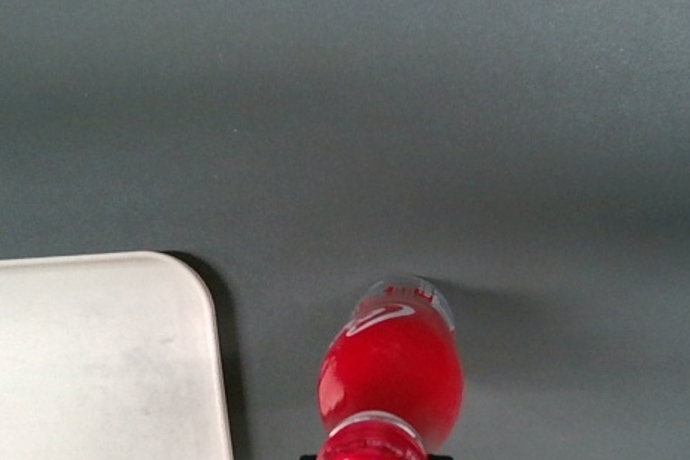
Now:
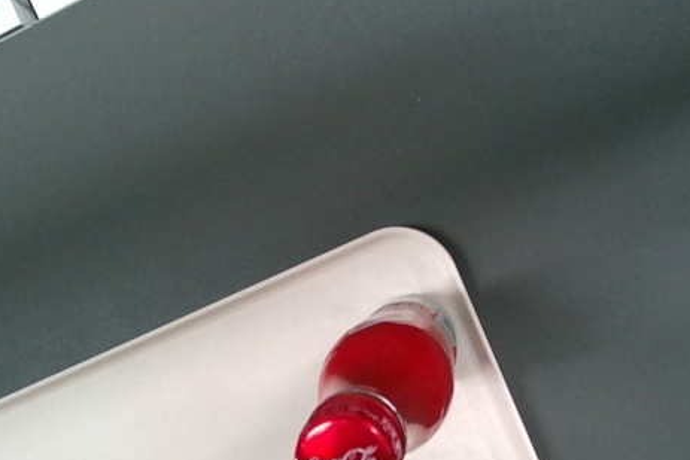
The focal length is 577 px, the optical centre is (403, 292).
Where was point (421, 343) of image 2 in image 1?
moved
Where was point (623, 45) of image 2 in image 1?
[456, 157]
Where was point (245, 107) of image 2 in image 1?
[50, 70]
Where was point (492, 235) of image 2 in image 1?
[266, 296]
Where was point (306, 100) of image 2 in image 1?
[118, 88]
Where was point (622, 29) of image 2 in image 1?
[460, 140]
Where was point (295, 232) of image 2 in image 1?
[69, 221]
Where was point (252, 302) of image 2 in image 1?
[4, 275]
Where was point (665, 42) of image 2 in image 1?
[497, 170]
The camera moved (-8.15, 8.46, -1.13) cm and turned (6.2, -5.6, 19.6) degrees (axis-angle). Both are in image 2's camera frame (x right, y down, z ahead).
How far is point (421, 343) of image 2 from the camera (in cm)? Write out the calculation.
Match in image 1: it moved, so can't triangulate
Depth: about 22.4 cm
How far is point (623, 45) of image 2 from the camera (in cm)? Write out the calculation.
Match in image 1: (456, 157)
Lens distortion: small
With the camera's turn undone = (456, 157) rotated by (-6.2, 5.6, -19.6) degrees = (473, 200)
Parallax in y = 200 - 45 = 155 px
Pixels from centre = 200 - 292 = -92 px
Depth = (focal length * move down - pixels from centre * move ahead) / parallax = (577 * 8.46 - (-92) * (-1.13)) / 155 = (4881.42 - 103.96) / 155 = 4777.46 / 155 = 30.8 cm
